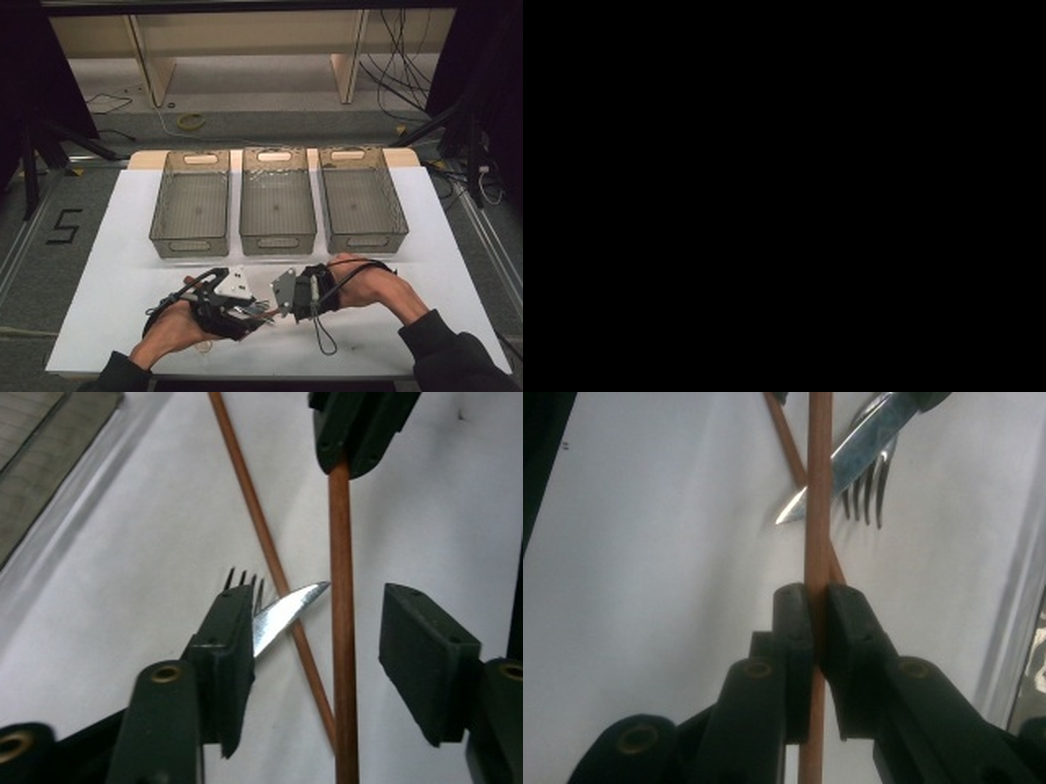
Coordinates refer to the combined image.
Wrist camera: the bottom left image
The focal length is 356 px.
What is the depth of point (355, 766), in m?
0.091
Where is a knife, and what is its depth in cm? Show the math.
Position in the image: (291, 610)
Opposite edges: (275, 602), (293, 621)
Span in the image = √((293 - 275)² + (621 - 602)²) = 26 px
Physical span ≈ 1.2 cm
Depth = focal length · physical span / span in the image = 356 · 1.2 / 26 = 16.4 cm
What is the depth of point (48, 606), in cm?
16.8
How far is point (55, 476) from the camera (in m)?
0.184
